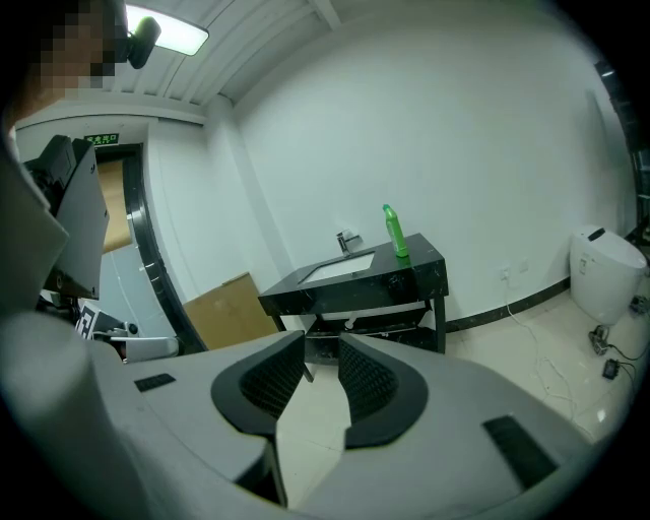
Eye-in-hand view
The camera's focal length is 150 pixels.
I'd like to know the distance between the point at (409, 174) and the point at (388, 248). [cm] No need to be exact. Around 48 cm.
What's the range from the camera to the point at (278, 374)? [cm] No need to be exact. Roughly 8 cm from the viewpoint.
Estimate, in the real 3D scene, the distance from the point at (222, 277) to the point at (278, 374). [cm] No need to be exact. Around 129 cm, point to point.
